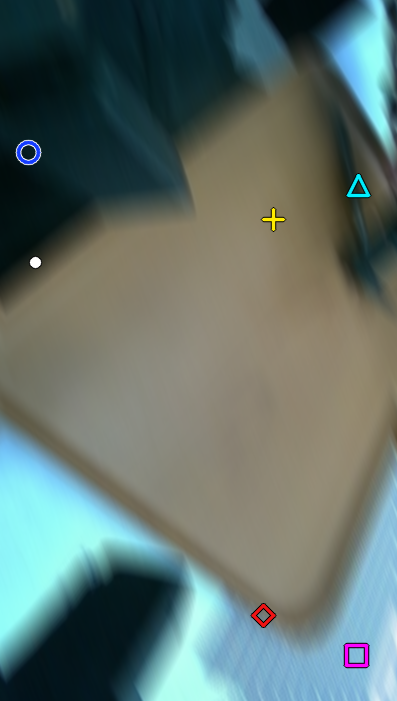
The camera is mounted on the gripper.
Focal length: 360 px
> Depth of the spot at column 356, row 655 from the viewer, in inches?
10
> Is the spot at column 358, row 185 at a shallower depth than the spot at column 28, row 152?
Nope
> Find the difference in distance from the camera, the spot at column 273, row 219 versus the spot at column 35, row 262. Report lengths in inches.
3
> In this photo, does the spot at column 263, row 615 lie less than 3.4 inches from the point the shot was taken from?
Nope
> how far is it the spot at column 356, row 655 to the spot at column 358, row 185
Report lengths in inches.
15
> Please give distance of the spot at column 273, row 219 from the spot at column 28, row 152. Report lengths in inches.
9
